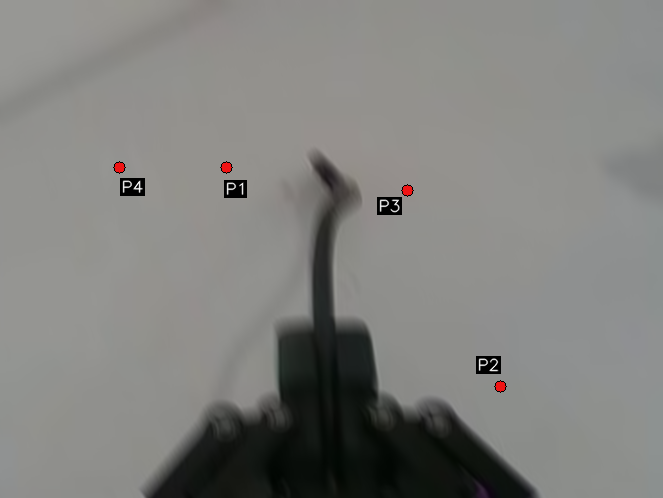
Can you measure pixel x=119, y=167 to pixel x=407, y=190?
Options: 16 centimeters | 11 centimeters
16 centimeters
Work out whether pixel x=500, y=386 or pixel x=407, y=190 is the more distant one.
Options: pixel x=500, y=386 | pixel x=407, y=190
pixel x=407, y=190
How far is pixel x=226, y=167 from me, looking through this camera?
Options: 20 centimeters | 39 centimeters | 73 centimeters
39 centimeters
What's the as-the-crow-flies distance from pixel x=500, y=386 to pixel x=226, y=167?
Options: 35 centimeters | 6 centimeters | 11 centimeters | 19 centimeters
19 centimeters
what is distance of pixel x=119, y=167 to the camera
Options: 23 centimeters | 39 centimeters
39 centimeters
